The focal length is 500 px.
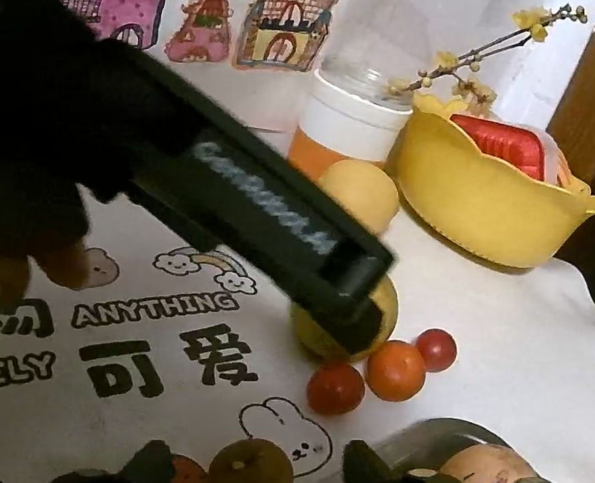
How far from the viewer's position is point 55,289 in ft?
0.733

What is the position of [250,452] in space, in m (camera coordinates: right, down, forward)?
(-0.015, 0.070, 0.159)

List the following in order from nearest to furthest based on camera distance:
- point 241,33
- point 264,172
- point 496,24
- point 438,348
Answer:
point 264,172
point 438,348
point 241,33
point 496,24

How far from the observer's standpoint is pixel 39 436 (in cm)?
15.5

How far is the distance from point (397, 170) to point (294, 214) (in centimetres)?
38.8

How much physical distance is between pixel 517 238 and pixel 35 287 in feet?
1.152

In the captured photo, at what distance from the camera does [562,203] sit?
35.6 centimetres

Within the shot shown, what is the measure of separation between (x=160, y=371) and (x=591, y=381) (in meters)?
0.324

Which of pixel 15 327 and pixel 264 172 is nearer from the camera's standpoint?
pixel 264 172

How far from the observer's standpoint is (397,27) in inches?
16.96

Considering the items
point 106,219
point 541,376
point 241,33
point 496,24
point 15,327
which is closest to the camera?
point 15,327

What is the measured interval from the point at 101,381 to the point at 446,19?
444 millimetres

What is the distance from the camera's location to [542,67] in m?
0.525

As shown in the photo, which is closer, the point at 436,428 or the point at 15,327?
the point at 15,327

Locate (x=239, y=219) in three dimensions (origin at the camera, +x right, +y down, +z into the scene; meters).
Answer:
(-0.013, -0.005, 0.111)

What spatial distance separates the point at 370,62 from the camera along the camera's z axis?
0.438 m

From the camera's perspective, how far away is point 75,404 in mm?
174

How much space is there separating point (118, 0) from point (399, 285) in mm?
268

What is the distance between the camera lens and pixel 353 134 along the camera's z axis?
0.382 metres

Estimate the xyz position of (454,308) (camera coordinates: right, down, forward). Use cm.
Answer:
(11.2, 4.5, 34.6)

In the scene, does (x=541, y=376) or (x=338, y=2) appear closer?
(x=541, y=376)

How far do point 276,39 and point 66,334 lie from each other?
0.274 m

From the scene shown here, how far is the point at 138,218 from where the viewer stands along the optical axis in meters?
0.301
